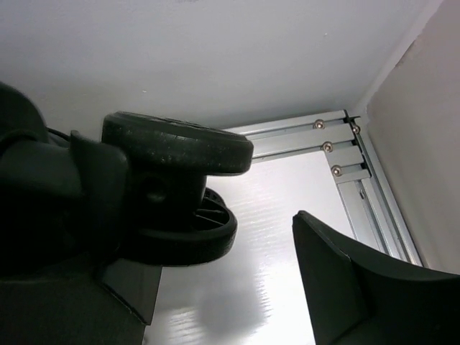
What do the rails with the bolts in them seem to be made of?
Silver metal, probably aluminium
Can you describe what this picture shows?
A black object with two rounded, disc-like parts is seen close up over a shiny white surface edged with silver rails, with pale walls behind and a dark gripper part at the lower right.
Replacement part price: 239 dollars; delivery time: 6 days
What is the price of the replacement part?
239 dollars
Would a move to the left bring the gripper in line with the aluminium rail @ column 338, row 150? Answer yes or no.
no
